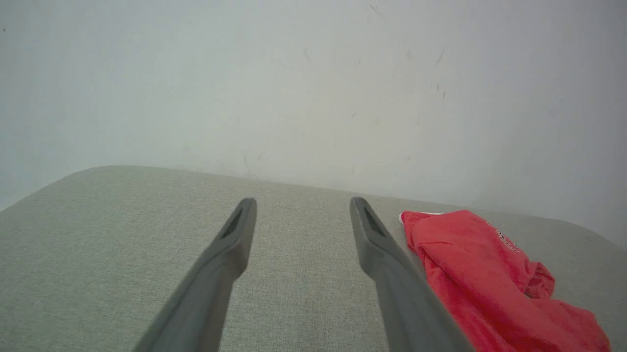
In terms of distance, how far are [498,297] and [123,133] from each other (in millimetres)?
724

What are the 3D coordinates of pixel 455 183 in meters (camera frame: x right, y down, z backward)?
(0.370, 0.032, -0.608)

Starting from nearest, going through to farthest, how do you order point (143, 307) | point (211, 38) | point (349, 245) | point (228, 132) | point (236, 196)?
point (143, 307), point (349, 245), point (236, 196), point (211, 38), point (228, 132)

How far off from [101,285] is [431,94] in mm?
598

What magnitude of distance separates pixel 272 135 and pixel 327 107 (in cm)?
14.0

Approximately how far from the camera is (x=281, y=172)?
0.595m

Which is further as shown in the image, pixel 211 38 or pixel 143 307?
pixel 211 38

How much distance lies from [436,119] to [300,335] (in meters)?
0.509

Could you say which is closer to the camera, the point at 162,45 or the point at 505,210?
the point at 162,45

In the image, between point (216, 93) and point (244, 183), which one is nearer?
point (244, 183)

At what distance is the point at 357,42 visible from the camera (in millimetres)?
460

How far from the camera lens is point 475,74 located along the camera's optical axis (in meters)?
0.481

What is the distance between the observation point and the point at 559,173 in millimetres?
597

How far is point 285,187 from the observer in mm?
425

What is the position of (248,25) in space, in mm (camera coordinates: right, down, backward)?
(-119, -278, -450)

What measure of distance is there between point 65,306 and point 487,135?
740 mm

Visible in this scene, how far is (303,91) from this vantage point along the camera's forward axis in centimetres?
50.7

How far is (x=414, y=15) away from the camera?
1.428 feet

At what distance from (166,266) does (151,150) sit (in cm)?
43.7

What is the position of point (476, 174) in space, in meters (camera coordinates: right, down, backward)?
(0.419, 0.009, -0.597)

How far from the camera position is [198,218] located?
0.312 m

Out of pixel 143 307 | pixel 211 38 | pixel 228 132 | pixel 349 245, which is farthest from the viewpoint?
pixel 228 132

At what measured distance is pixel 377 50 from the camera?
1.527ft
